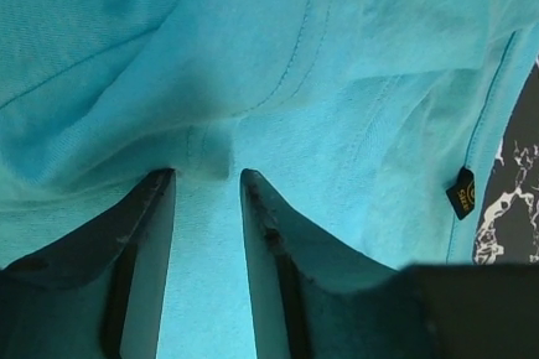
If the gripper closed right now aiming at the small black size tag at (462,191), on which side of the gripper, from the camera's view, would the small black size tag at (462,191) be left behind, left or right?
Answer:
right
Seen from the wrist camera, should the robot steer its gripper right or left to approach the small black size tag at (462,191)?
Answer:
right
